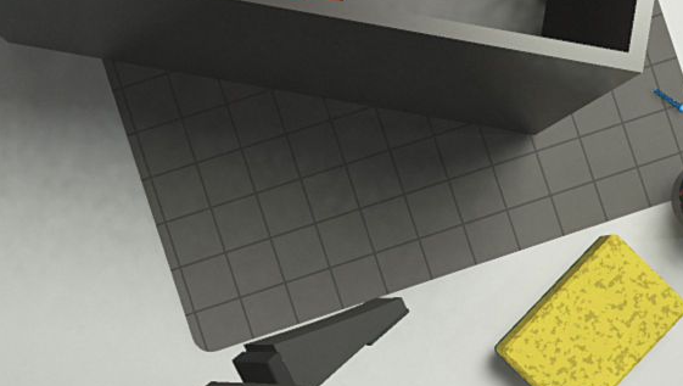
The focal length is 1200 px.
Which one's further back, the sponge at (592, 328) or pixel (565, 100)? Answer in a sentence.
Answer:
Of the sponge at (592, 328) and pixel (565, 100), the one with the larger depth is the sponge at (592, 328).
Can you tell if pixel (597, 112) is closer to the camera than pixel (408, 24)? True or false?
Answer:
false
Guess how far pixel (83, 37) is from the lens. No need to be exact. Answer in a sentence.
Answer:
The range from the camera to pixel (83, 37) is 61 cm.
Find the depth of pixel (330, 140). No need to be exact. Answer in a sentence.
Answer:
Pixel (330, 140) sits 68 cm from the camera.
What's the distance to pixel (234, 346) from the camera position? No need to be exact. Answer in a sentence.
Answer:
Pixel (234, 346) sits 67 cm from the camera.
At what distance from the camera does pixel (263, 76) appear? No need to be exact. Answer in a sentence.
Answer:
The z-distance from the camera to pixel (263, 76) is 64 cm.
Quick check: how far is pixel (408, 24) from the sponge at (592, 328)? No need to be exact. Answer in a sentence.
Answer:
The segment joining pixel (408, 24) and the sponge at (592, 328) has a length of 26 cm.
